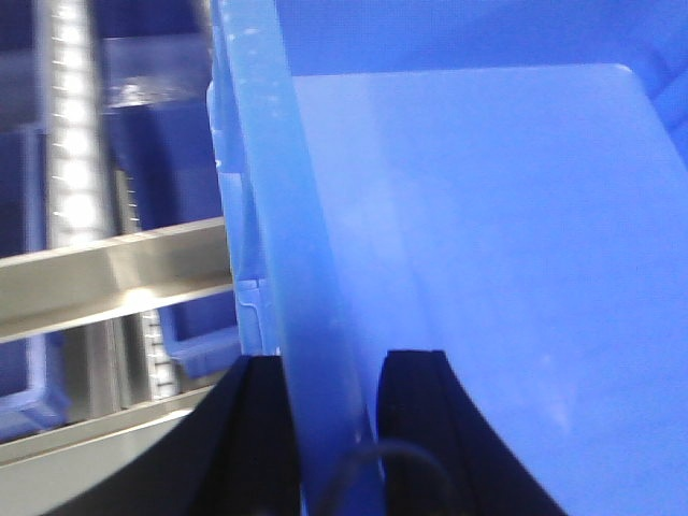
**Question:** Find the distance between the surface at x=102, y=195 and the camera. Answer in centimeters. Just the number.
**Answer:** 41

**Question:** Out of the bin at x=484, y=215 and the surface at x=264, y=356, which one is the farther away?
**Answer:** bin at x=484, y=215

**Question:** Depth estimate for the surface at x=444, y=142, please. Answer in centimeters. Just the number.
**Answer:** 33

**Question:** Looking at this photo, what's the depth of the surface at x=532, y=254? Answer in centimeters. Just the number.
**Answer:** 31

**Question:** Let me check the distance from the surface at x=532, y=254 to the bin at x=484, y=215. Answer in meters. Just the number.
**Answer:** 0.04

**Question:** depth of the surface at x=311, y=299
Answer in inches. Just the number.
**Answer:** 4

